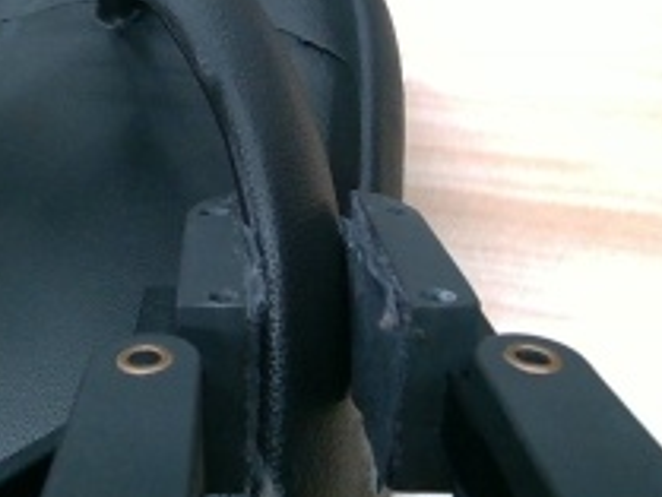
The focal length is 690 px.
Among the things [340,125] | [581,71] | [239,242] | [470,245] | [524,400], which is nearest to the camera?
[524,400]

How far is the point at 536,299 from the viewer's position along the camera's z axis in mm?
189

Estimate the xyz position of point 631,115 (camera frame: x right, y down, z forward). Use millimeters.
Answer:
(87, -39, 212)

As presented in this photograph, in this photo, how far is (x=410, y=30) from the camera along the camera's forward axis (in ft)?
0.75

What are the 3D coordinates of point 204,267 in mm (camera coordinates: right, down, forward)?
(-15, 2, 81)

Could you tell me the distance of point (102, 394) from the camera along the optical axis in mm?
64

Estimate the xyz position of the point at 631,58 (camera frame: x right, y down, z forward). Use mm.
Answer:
(91, -59, 222)

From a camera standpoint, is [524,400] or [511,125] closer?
[524,400]

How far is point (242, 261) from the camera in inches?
3.28

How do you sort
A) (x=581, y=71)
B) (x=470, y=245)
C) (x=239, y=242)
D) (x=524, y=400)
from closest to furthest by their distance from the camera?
(x=524, y=400) → (x=239, y=242) → (x=470, y=245) → (x=581, y=71)

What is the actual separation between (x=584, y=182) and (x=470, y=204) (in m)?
0.03

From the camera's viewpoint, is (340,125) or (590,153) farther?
(590,153)

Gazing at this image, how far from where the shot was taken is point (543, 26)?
0.748 feet

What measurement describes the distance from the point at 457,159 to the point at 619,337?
0.210 feet

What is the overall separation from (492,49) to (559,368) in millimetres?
173

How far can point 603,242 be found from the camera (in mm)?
196

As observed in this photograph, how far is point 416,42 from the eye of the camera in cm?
22.7

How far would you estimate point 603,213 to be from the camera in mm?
199

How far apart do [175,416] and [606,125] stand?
0.600ft

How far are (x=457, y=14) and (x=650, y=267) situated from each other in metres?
0.10

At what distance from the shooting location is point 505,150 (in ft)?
0.68

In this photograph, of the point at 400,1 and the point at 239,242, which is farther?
the point at 400,1
